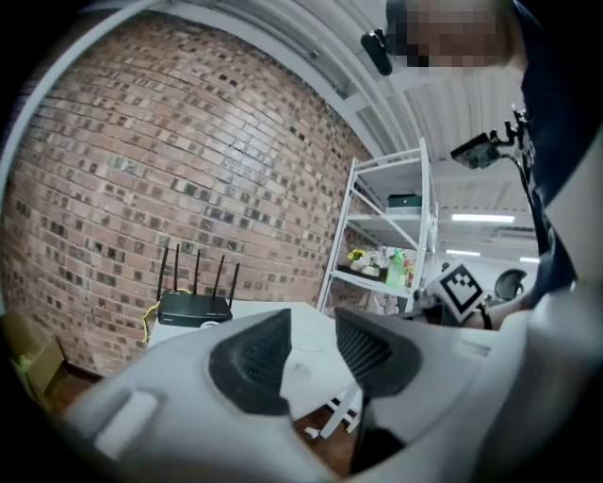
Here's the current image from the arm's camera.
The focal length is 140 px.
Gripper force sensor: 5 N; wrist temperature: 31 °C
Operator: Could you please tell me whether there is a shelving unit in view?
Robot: Yes, there is.
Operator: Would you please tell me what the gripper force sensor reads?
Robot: The gripper force sensor reads 5 N.
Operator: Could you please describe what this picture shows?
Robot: A fisheye view past a gripper's dark ribbed fingers shows a white table with a black router on it, a brick wall, a white shelving unit and a person at the right whose face is pixelated.
Operator: Which is more close to camera, the black router at <193, 306> or pixel <182, 198>?
Robot: The black router at <193, 306> is nearer the lens.
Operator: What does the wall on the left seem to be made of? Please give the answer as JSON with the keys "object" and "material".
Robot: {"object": "wall", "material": "brick"}
